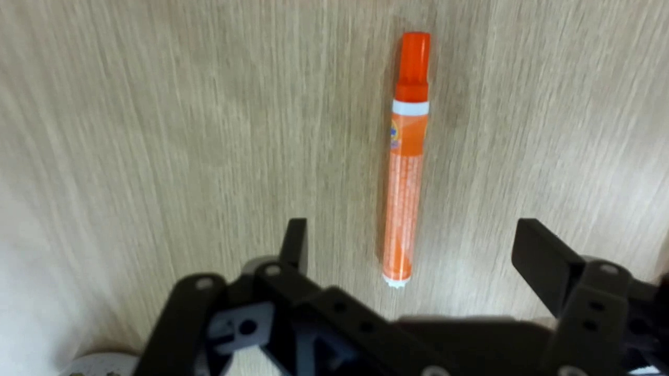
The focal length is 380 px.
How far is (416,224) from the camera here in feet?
0.67

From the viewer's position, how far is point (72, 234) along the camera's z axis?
209 mm

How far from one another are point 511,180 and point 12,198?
25.5 centimetres

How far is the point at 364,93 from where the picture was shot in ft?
0.57

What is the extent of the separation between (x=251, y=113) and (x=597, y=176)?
0.564ft

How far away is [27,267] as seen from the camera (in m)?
0.22

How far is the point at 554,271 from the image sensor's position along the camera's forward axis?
0.13 m

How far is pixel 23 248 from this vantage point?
21.5 cm

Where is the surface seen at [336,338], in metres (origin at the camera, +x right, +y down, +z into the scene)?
(0.000, 0.032, 0.083)

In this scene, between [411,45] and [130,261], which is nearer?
[411,45]

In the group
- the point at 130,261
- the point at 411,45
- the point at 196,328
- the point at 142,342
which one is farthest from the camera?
the point at 142,342

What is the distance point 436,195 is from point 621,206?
0.10 meters

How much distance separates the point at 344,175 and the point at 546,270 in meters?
0.10

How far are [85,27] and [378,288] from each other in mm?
192

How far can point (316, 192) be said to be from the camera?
19.7cm

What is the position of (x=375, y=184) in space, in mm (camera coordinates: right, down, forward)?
(19, -2, 194)

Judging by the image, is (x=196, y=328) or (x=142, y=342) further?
(x=142, y=342)

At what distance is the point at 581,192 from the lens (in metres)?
0.20

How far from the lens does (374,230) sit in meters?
0.21

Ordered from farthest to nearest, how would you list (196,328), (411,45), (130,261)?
(130,261)
(411,45)
(196,328)

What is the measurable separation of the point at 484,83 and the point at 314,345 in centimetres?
13.4

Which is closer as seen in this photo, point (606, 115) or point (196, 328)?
point (196, 328)

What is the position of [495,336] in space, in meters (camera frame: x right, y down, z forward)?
(0.037, 0.035, 0.090)
